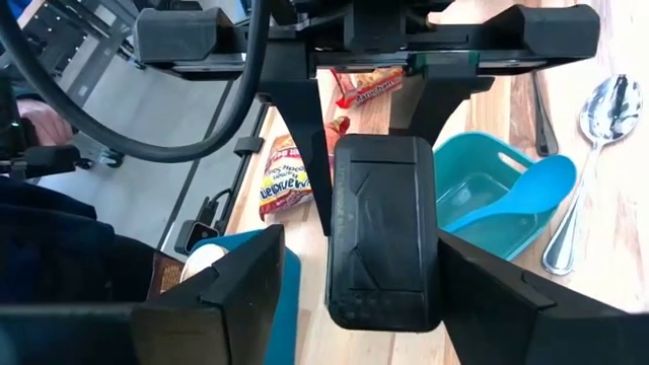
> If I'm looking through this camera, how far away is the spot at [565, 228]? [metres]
About 0.269m from the camera.
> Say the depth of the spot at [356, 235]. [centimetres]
9.3cm, roughly.
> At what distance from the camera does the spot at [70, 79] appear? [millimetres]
Maybe 2822mm.
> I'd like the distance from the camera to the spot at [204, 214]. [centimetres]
Depth: 46.5cm.
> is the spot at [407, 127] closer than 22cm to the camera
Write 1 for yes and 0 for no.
1
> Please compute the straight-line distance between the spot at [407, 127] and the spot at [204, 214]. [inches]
15.2in
